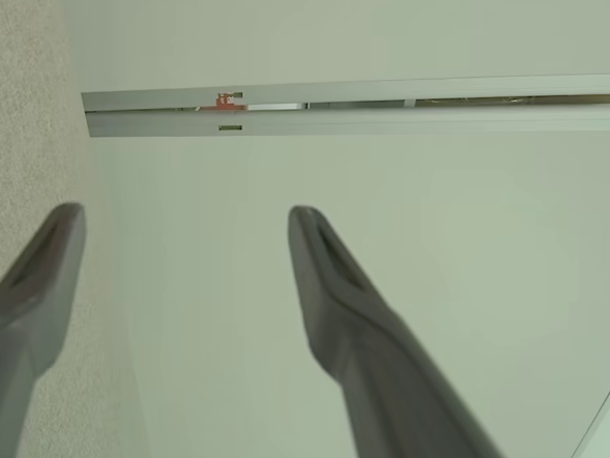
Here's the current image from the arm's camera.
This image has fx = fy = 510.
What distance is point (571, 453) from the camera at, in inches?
Point (571, 453) sits about 48.4 in away.
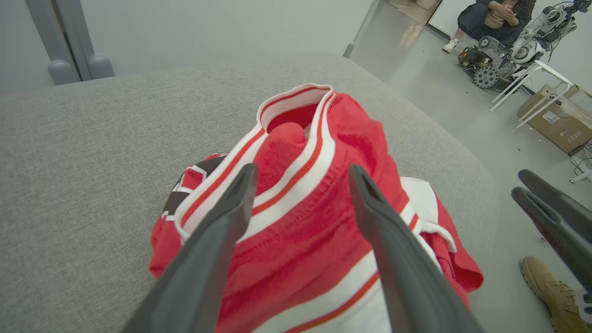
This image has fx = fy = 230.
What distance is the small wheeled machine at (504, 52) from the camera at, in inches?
The small wheeled machine at (504, 52) sits about 104.2 in away.
